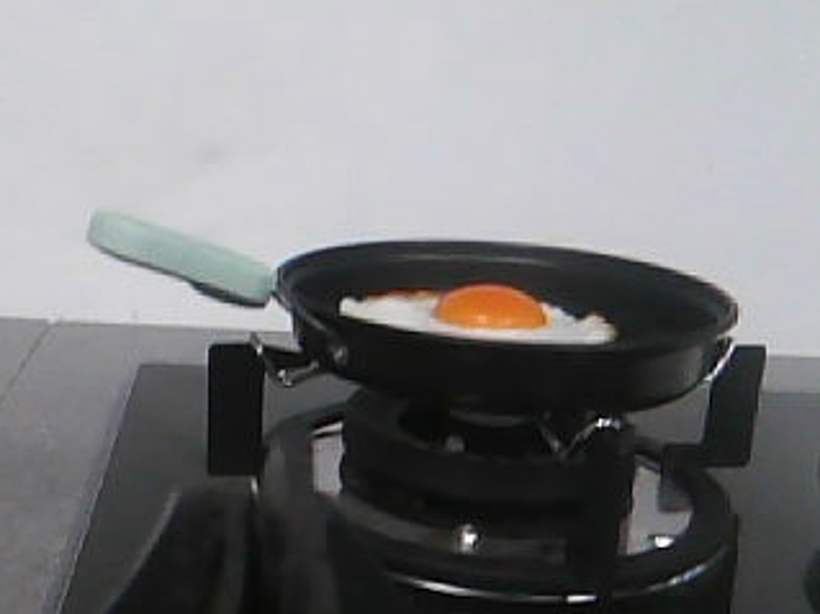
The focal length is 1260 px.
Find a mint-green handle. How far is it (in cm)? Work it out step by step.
Position in the image: (217, 271)
Opposite edges: (91, 225), (270, 290)
Span in the image = √((270 − 91)² + (290 − 225)²) = 190 px
True span ≈ 6.2 cm
Depth = focal length × true span ÷ span in the image = 1260 × 6.2 ÷ 190 = 41.1 cm
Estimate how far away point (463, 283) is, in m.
0.54
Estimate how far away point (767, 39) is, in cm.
72.0
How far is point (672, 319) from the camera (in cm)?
47.7
